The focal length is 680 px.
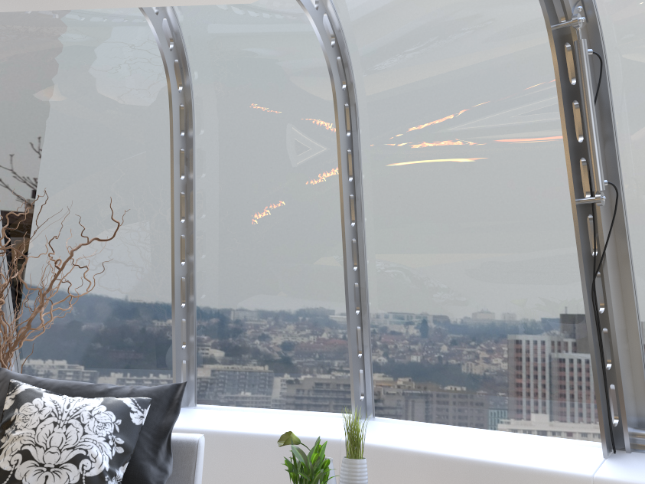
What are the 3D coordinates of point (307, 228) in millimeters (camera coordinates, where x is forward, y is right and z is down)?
(4682, -100, -93)

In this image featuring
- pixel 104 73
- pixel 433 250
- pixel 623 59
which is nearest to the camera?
pixel 623 59

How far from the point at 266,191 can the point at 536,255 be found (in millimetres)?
1860

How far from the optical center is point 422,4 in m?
3.84

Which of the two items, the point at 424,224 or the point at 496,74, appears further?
the point at 424,224

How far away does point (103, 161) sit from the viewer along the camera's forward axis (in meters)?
4.84

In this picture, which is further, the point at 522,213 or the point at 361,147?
the point at 361,147

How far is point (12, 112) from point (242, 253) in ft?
6.44

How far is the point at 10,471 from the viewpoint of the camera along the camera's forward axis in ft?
9.22

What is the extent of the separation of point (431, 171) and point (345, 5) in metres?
1.13

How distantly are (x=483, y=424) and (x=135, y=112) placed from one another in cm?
313

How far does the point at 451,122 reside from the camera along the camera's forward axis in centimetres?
408

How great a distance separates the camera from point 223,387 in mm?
4911

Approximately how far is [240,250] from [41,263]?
1.51 meters

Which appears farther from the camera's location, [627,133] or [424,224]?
[424,224]

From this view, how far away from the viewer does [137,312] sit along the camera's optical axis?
4940 millimetres

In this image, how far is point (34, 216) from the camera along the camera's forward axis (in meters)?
4.97

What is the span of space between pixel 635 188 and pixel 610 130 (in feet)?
1.05

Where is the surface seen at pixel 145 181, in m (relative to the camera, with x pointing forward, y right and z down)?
(4.81, -1.26, -0.43)

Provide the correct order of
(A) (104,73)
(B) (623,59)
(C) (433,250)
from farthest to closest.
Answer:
(A) (104,73), (C) (433,250), (B) (623,59)

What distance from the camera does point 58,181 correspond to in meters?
4.91

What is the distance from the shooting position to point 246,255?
4.77 m

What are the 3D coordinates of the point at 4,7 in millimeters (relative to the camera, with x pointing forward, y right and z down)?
(3661, -1732, -1276)
